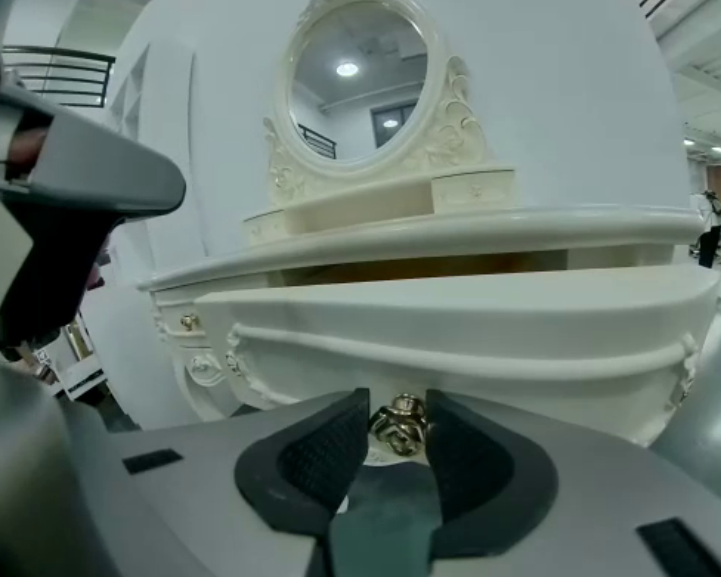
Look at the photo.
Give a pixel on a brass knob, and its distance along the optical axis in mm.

(x=398, y=418), 100 mm

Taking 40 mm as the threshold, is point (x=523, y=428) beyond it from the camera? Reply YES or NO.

YES

